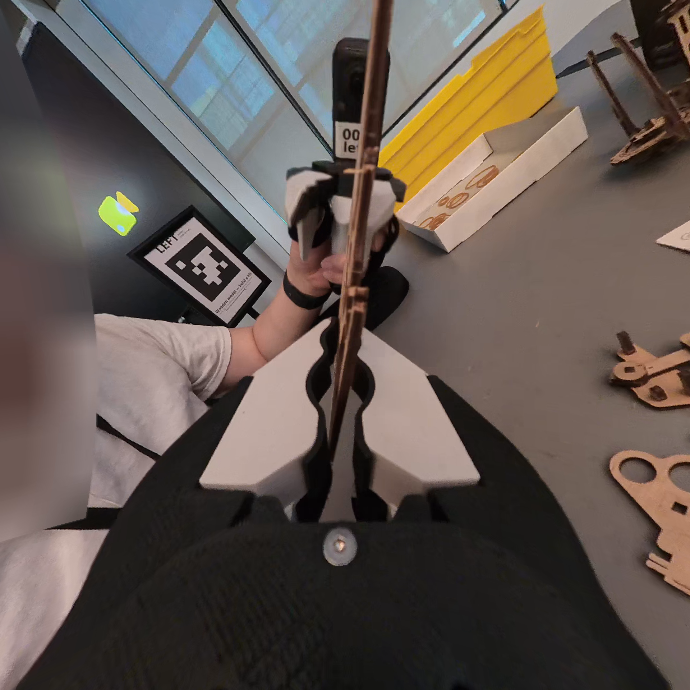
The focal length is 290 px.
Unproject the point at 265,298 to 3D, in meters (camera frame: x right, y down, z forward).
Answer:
(-0.719, -0.422, 2.602)

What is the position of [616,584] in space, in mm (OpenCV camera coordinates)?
(93, 82, 99)

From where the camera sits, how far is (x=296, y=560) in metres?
0.049

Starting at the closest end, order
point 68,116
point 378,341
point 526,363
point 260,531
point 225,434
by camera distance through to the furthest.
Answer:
point 260,531, point 225,434, point 378,341, point 526,363, point 68,116

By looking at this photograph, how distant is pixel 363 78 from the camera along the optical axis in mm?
228

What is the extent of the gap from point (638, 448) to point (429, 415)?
105 millimetres

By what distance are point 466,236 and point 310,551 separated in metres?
0.350

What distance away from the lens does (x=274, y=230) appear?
2.737 meters

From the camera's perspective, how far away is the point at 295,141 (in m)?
2.468

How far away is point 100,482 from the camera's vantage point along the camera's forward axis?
0.252m

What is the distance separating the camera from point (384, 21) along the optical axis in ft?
0.223

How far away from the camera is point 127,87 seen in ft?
7.187

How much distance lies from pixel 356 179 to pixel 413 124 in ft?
2.087

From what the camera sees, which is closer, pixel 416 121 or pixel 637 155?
pixel 637 155

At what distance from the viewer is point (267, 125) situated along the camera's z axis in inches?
94.95

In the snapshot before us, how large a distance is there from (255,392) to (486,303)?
21.2 centimetres

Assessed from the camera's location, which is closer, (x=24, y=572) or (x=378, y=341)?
(x=378, y=341)

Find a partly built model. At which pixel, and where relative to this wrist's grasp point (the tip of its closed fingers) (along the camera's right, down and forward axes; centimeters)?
[649, 123], offset (21.6, -14.3, 5.1)
